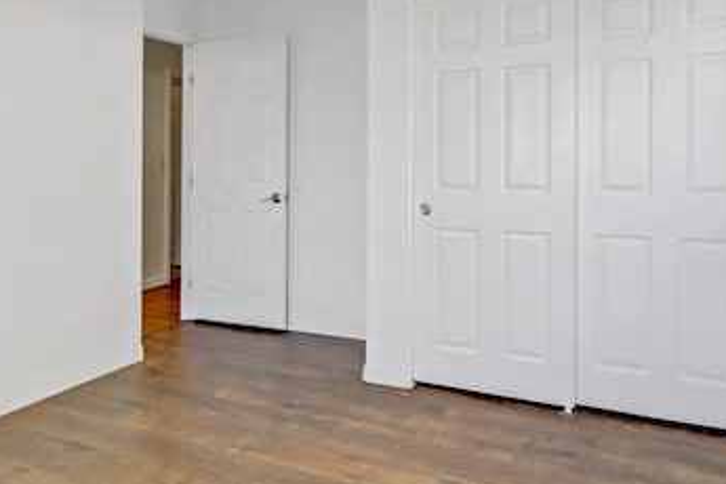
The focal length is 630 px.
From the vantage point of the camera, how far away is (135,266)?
372 cm

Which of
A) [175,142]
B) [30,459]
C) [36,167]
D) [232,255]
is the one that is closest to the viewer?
[30,459]

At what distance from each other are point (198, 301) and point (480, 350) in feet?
7.60

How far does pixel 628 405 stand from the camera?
308cm

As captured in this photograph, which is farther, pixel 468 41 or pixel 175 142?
pixel 175 142

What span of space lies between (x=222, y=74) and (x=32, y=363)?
237cm

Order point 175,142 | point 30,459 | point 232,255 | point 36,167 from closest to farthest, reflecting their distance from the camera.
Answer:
point 30,459 → point 36,167 → point 232,255 → point 175,142

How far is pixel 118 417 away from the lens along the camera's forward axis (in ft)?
9.58

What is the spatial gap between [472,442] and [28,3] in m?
2.89

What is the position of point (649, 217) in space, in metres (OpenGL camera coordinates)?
(1.27, 0.12, -2.94)

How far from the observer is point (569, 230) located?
3.06 meters

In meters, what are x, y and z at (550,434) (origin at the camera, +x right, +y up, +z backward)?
(0.79, -0.81, -2.89)

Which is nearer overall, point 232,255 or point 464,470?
point 464,470

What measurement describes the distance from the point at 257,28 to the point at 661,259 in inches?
121

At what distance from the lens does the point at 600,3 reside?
290cm

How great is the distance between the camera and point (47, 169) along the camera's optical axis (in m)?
3.09

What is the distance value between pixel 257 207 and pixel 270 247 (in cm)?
30

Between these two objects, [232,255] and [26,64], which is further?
[232,255]

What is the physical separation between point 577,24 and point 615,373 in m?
1.63

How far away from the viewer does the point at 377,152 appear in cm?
336

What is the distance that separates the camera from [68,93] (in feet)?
10.4

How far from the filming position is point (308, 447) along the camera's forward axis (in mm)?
2707

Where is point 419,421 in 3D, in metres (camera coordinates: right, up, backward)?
(0.25, -0.80, -3.00)
